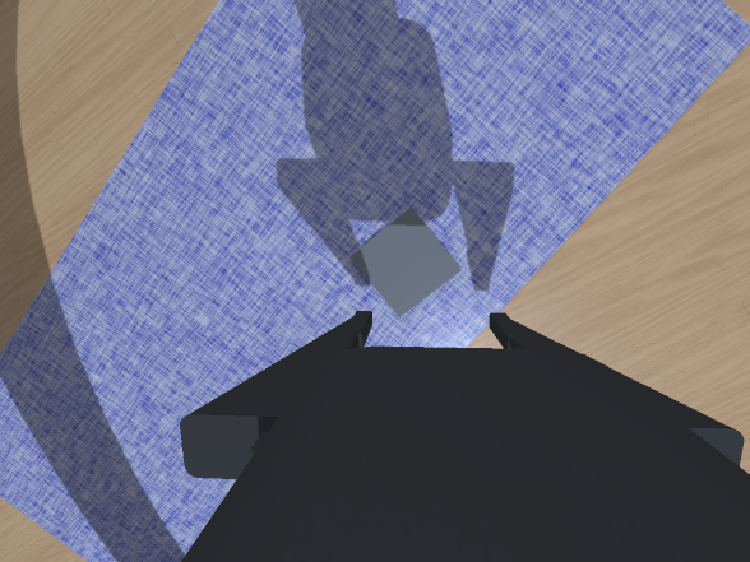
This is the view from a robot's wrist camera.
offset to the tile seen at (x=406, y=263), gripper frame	1.3 centimetres to the left / 2.7 centimetres up / 2.2 centimetres forward
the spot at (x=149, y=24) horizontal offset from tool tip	16.1 centimetres to the left
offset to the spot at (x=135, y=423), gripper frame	20.0 centimetres to the left / 8.8 centimetres down / 2.9 centimetres forward
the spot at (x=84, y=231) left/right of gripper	Left
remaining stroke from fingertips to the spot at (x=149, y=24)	3.1 centimetres
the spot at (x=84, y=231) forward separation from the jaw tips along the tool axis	3.1 centimetres
